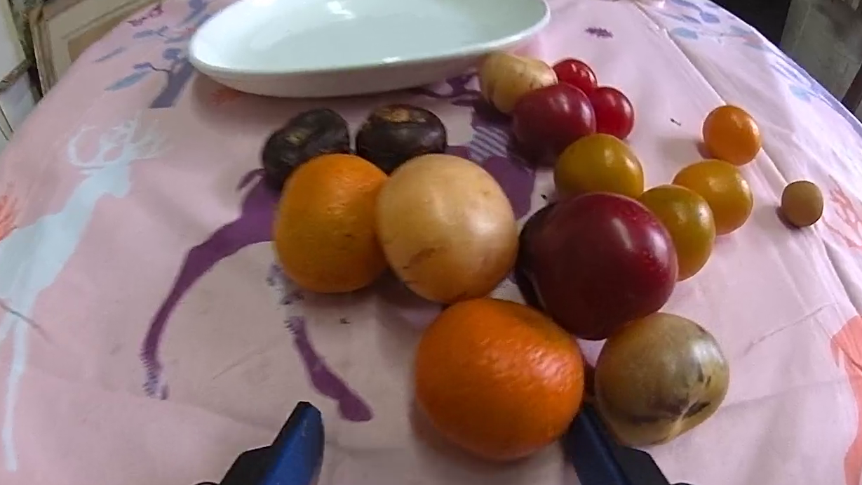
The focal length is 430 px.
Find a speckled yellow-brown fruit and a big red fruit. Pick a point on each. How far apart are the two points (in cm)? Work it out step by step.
Speckled yellow-brown fruit: pixel (661, 380), depth ≈ 10.0 cm
Big red fruit: pixel (601, 264), depth ≈ 10.4 cm
Offset across the image ≈ 3.3 cm
Depth offset = 10.4 − 10.0 = 0.4 cm
Straight-line distance = √(offset across the image² + depth offset²) = √(3.3² + 0.4²) = 3.3 cm
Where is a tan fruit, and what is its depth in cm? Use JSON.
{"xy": [447, 229], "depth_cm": 10.6}
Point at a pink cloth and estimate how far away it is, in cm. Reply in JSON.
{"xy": [99, 401], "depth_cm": 12.2}
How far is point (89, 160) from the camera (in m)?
0.200
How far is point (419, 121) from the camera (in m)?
0.178
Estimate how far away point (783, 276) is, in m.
0.161
